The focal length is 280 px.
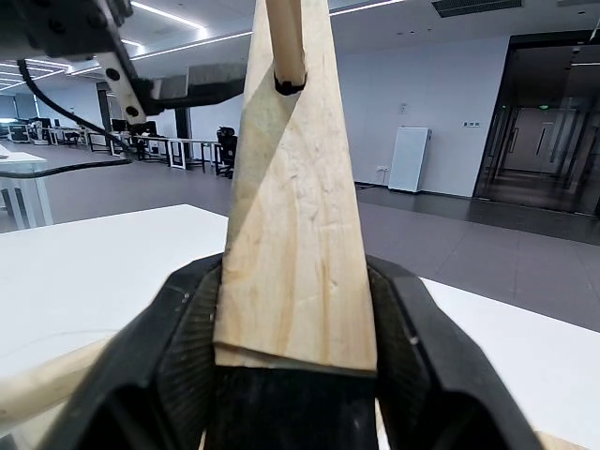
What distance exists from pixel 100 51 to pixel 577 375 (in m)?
0.479

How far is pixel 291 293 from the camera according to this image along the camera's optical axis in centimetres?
7.3

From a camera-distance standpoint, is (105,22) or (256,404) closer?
(256,404)

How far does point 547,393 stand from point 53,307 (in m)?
0.529

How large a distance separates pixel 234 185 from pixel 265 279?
0.032m

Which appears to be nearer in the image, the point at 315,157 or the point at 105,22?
the point at 315,157

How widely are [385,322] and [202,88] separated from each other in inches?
7.05

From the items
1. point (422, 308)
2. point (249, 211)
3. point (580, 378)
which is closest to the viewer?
point (422, 308)

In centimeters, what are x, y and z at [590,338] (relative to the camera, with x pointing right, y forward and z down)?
(34.8, 33.4, 11.7)

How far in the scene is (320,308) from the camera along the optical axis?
71 mm

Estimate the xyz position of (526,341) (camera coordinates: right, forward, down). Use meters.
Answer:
(0.261, 0.326, 0.115)

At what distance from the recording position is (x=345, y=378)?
2.54 inches

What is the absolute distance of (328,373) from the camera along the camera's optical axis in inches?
2.55

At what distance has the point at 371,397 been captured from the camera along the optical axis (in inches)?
2.51

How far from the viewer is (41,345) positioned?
0.913 feet

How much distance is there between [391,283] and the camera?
68 mm

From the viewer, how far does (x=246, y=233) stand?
8.1 cm

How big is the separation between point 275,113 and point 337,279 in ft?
0.196

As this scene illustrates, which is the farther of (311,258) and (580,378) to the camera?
(580,378)

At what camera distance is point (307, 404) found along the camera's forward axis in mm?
63

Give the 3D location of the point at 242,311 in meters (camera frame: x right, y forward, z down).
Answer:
(-0.014, 0.072, 0.018)

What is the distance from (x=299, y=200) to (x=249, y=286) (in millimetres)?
29

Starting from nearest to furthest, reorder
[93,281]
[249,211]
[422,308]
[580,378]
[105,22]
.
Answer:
[422,308]
[249,211]
[105,22]
[580,378]
[93,281]
